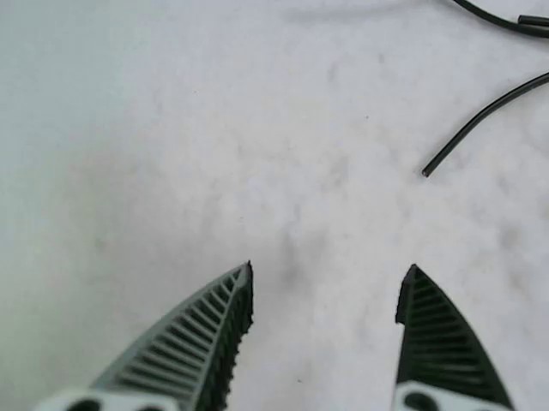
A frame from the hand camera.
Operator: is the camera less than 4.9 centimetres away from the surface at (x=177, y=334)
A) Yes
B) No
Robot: B
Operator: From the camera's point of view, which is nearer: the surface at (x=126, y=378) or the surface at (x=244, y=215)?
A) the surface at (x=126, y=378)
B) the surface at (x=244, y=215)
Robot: A
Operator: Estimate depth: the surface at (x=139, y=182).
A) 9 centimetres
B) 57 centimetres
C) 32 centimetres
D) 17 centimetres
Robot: D
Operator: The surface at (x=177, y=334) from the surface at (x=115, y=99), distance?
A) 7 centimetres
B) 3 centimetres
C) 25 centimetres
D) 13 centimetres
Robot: D
